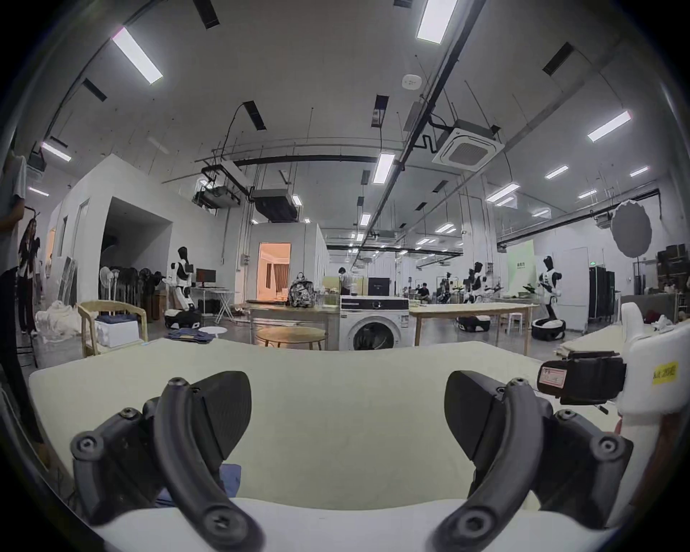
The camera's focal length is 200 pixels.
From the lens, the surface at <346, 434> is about 0.41 metres away.
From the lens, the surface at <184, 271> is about 3.05 metres away.
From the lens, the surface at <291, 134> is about 4.79 metres away.
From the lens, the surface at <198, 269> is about 4.52 metres away.
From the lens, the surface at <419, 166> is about 6.10 metres away.
